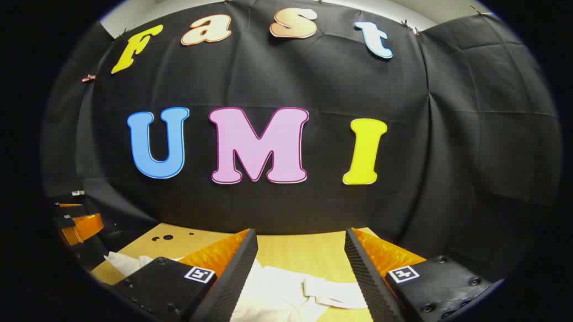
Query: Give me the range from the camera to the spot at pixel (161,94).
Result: Approximately 53.6 centimetres.
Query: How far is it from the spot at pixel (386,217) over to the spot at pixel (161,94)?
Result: Looks like 121.2 centimetres.
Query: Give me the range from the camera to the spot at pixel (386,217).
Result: Somewhere near 74.9 centimetres.
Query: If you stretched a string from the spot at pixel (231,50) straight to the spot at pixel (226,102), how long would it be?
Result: It comes to 25.2 centimetres.
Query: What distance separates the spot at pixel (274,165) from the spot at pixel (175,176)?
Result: ~41.8 centimetres
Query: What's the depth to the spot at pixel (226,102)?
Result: That's 58.0 centimetres.
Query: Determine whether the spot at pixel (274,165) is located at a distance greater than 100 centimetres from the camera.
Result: no
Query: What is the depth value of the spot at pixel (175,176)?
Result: Approximately 62.1 centimetres.
